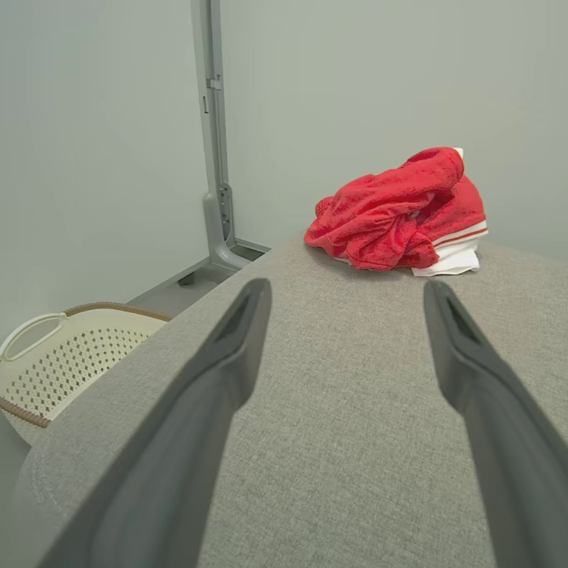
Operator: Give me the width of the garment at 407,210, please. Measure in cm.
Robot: Roughly 10.8cm.
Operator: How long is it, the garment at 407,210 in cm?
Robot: Roughly 18.9cm.
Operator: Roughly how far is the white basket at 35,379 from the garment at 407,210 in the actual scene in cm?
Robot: Roughly 66.0cm.
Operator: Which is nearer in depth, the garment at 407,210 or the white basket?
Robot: The garment.
